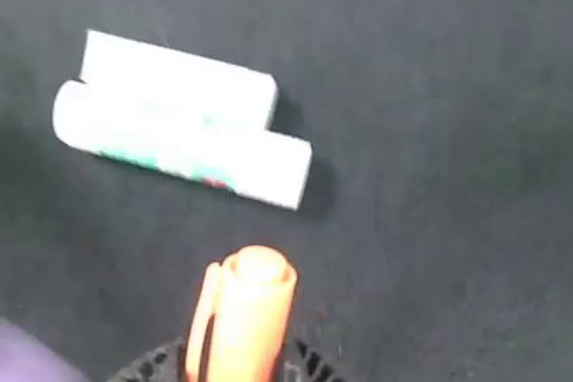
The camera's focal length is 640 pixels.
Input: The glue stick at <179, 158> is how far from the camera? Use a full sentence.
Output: The estimated depth of the glue stick at <179, 158> from the camera is 21.8 centimetres.
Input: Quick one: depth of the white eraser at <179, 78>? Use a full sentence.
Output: Measured from the camera, the white eraser at <179, 78> is 22.0 centimetres away.
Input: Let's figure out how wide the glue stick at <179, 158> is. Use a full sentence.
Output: The width across the glue stick at <179, 158> works out to 2.1 centimetres.
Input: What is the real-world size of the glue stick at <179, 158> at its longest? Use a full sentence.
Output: Lengthwise, the glue stick at <179, 158> comes in at around 9.0 centimetres.
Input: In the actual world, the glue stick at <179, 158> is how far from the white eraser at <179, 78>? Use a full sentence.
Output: The white eraser at <179, 78> lies at a distance from the glue stick at <179, 158> of about 2.8 centimetres.
